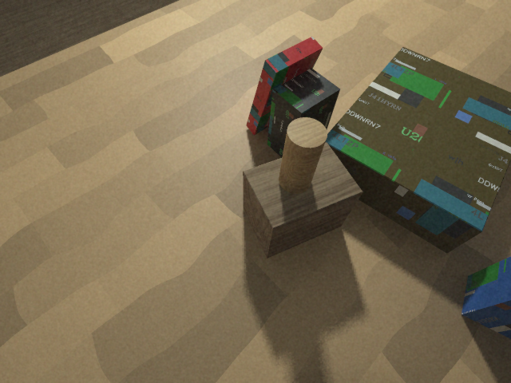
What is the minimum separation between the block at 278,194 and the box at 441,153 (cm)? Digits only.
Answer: 1
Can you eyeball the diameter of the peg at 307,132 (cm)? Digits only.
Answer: 3
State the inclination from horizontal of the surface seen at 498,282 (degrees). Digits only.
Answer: 90
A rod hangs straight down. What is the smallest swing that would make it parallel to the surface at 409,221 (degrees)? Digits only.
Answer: 0
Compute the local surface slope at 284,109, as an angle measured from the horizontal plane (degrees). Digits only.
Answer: 90
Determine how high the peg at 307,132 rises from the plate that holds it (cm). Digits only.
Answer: 6
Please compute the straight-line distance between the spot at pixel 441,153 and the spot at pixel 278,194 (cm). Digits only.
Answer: 17
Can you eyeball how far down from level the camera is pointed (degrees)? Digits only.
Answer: 59
